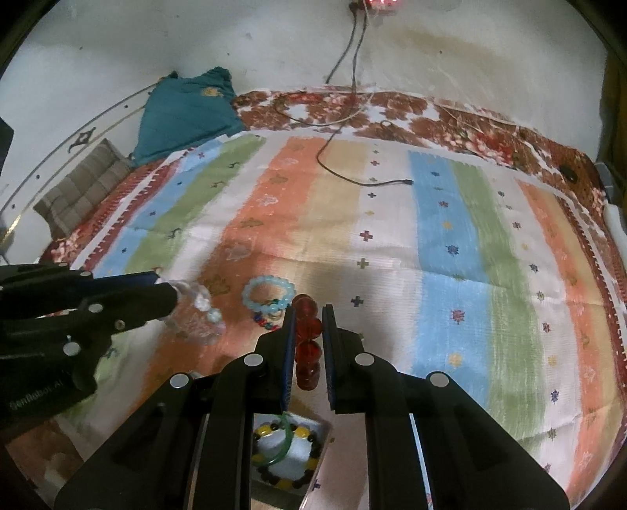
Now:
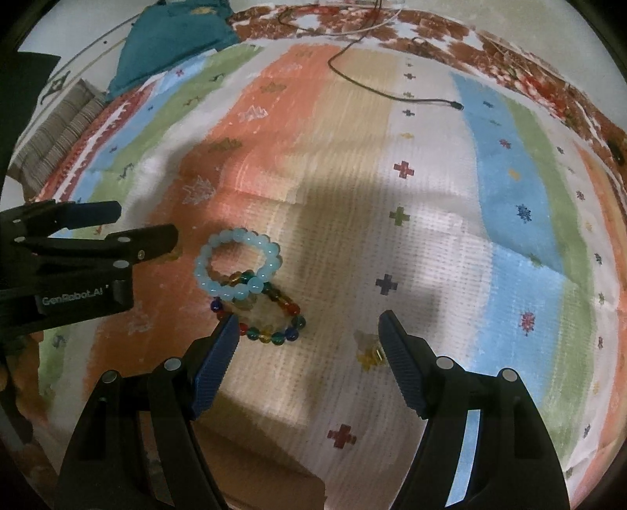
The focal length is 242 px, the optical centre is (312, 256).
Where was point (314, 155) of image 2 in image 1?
[310, 230]
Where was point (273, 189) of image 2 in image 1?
[287, 252]
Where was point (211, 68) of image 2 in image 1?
[227, 155]
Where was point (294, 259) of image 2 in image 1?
[302, 291]
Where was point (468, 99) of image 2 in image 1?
[418, 173]
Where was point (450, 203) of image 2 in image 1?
[395, 252]
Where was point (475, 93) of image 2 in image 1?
[425, 166]
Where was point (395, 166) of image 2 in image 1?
[360, 234]
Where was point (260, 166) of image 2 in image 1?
[277, 238]
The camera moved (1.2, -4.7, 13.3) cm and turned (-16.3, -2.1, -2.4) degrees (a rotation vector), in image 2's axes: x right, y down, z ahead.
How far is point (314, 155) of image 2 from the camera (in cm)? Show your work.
In image 1: (310, 230)
Lens distortion: too large to triangulate
Estimated depth ≈ 21.8 cm
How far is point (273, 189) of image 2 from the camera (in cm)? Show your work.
In image 1: (287, 252)
Lens distortion: small
Corrected for the turn = (287, 252) rotated by (16.3, 2.1, 2.4) degrees = (297, 180)
Shift in x = 297 - 273 = 24 px
Pixels from centre = 297 - 312 = -15 px
Depth = (focal length * move right - pixels from centre * move ahead) / shift = (242 * 1.2 - (-15) * 13.3) / 24 = (290.4 - (-199.5)) / 24 = 489.9 / 24 = 20.4 cm
